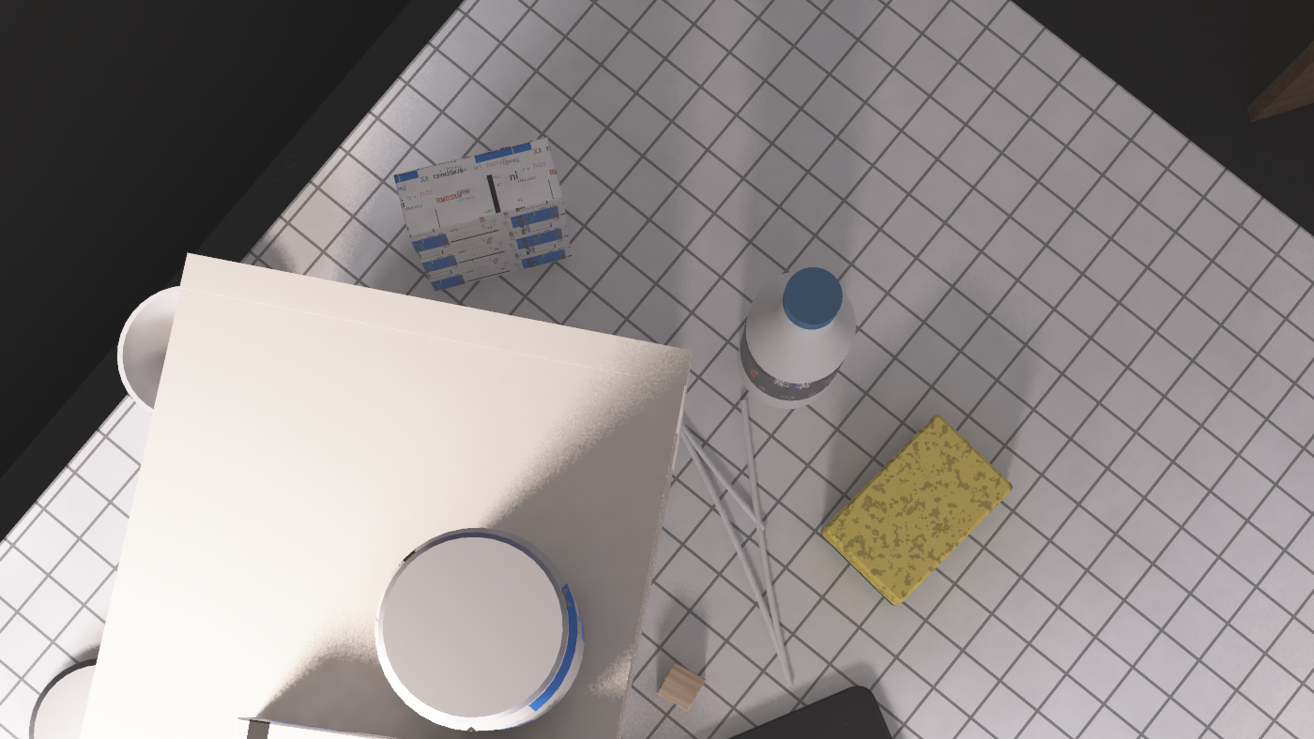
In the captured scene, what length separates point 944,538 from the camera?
57.07 inches

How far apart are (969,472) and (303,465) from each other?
49.7cm

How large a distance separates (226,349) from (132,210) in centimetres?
100.6

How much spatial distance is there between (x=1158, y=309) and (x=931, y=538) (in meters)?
0.21

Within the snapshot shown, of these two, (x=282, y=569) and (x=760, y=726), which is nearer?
(x=282, y=569)

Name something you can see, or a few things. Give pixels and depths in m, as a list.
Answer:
- box (485, 214): 1.334 m

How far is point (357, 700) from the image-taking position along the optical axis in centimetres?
107.9

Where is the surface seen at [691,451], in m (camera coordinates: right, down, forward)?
(0.021, 0.049, 1.488)

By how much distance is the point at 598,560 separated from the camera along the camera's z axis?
3.571ft

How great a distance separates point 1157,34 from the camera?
7.692 feet

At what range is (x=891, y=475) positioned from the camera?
1455mm

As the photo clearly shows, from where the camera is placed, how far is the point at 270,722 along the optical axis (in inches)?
40.60

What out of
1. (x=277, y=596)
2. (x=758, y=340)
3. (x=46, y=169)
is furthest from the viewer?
(x=46, y=169)

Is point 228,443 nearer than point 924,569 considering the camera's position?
Yes

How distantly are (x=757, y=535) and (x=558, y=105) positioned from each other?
0.956ft

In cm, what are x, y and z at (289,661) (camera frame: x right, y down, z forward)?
(-16.1, 12.8, 108.1)

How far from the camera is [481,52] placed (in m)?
1.53

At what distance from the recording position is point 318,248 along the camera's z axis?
1508mm
